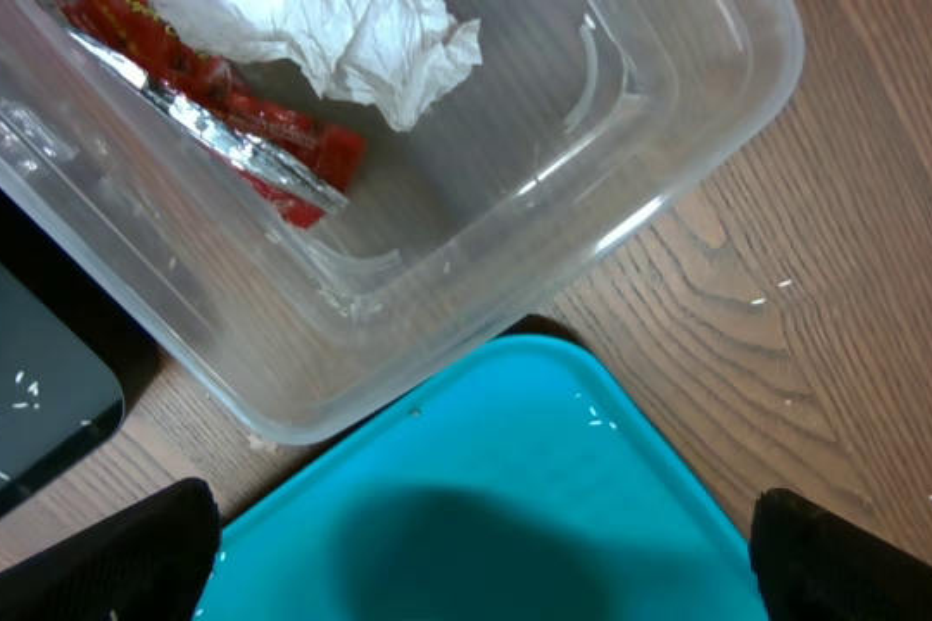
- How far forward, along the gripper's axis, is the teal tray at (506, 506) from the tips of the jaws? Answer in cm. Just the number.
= 15.1
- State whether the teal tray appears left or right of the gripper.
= right
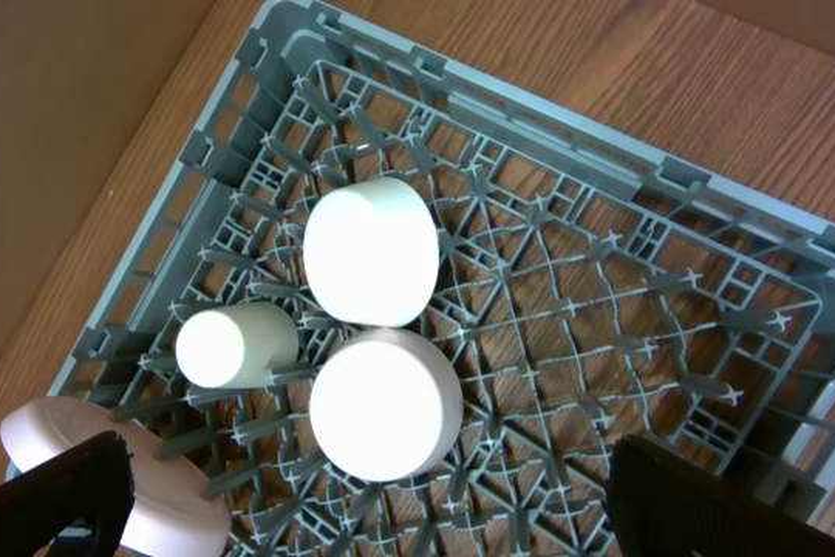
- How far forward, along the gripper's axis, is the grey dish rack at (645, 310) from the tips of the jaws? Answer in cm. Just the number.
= 27.5
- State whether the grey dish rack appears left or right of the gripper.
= right
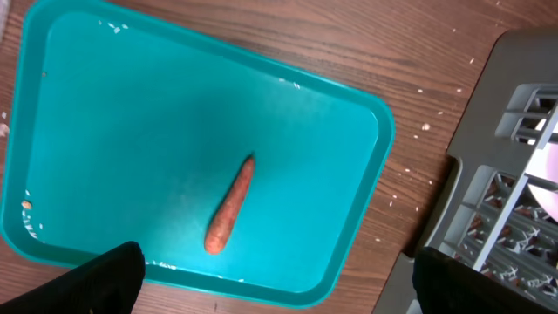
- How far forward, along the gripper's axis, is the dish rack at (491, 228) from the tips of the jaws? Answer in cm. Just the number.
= 16.4
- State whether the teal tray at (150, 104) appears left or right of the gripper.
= left
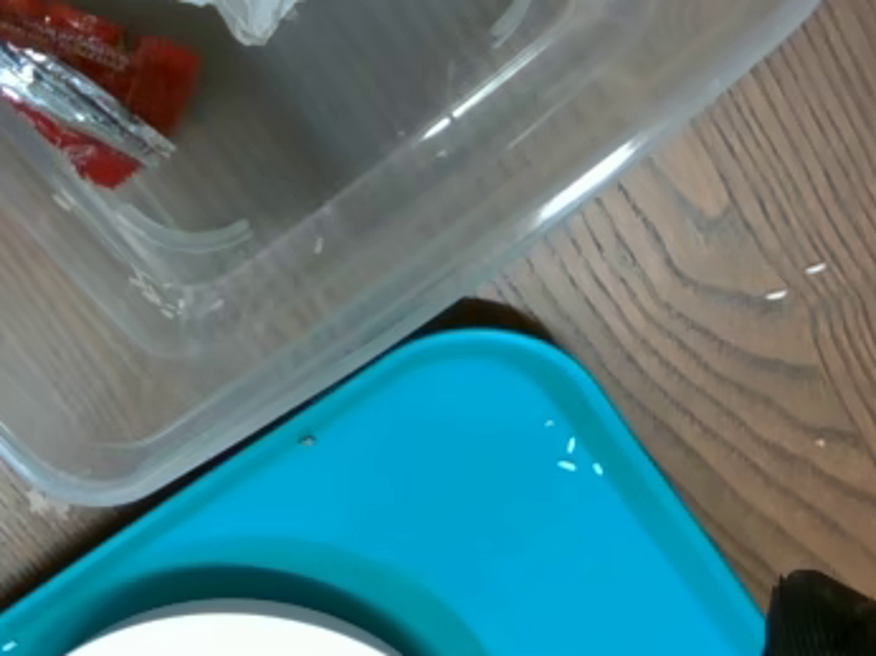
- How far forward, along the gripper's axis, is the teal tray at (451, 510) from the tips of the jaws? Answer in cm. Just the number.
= 15.7
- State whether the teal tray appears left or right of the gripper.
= right
